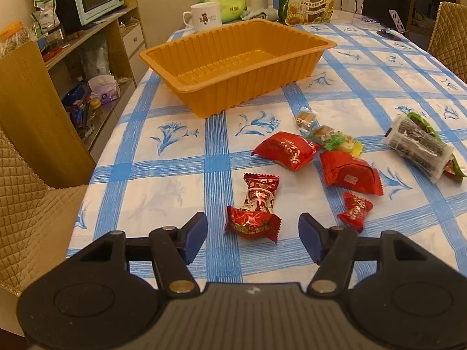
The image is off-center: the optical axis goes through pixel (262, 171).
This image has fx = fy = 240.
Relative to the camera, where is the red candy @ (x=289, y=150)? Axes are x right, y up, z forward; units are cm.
(3.5, 0.8, 23.4)
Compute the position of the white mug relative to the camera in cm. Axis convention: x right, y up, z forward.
(-13.0, 38.4, 55.8)
